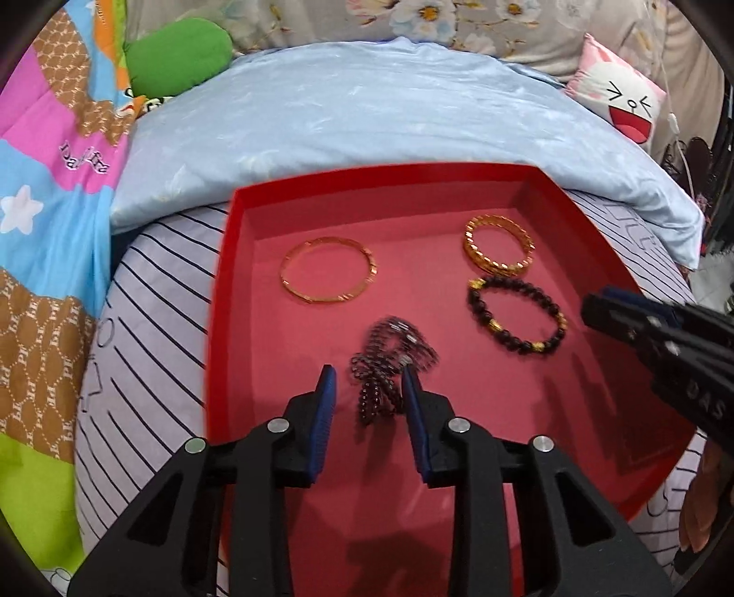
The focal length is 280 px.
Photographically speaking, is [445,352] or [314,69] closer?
[445,352]

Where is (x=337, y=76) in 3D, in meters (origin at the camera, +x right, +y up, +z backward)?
(-0.051, 0.382, -0.376)

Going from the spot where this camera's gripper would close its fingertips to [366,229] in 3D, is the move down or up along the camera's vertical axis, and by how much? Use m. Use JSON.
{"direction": "up", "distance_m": 0.085}

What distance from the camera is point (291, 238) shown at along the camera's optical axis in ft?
0.651

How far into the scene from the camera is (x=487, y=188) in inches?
7.96

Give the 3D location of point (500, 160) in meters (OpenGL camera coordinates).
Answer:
(0.124, 0.129, -0.220)

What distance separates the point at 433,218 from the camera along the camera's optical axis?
0.211 metres

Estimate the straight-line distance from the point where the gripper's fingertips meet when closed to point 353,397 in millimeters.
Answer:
18

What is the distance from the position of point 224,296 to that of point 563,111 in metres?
0.731

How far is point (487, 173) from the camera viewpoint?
0.191 m

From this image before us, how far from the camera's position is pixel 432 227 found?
0.676ft

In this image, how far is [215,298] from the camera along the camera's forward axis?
0.376 ft

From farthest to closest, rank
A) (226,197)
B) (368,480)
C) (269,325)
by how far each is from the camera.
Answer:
(226,197) → (269,325) → (368,480)

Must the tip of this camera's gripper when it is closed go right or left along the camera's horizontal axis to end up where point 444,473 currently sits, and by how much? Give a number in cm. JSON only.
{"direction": "right", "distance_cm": 2.1}

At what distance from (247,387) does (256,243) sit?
110mm

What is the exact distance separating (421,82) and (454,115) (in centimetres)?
16.3

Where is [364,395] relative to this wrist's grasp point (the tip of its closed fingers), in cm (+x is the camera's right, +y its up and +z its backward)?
(-0.1, -1.3, -0.5)

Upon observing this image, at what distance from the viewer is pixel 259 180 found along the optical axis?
0.203 meters

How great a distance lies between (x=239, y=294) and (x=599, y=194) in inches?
16.12

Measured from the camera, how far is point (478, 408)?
0.437ft

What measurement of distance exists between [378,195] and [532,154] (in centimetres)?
18.9

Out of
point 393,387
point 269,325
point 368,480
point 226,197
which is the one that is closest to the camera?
point 368,480

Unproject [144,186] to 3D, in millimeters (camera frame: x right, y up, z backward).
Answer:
(-218, 110, -196)

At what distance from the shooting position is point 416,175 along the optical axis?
0.184 meters

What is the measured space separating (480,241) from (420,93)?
0.906ft

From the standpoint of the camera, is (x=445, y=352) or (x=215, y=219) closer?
(x=445, y=352)

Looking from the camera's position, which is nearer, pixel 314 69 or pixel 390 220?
pixel 390 220
